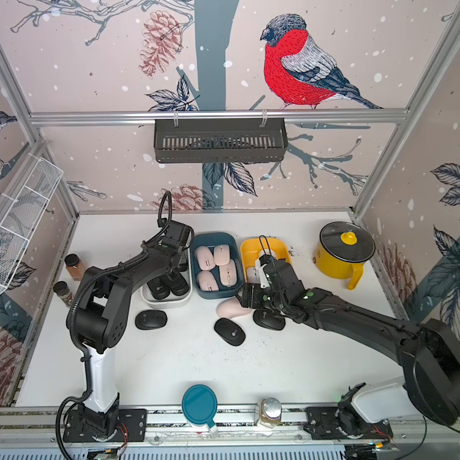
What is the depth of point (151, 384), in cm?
81.8
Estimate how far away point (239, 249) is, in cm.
103.3
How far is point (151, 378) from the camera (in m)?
0.82
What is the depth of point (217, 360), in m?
0.86
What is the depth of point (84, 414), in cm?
65.1
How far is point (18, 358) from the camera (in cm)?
91.0
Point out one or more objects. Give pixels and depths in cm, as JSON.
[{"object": "white mouse", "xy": [252, 272], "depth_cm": 101.4}, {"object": "black mouse", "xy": [265, 317], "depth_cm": 90.4}, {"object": "dark spice bottle", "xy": [59, 288], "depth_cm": 89.3}, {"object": "black hanging wire basket", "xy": [205, 140], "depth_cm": 107.0}, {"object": "yellow storage box", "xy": [280, 249], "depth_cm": 104.2}, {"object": "yellow pot with black lid", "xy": [343, 250], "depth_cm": 95.5}]
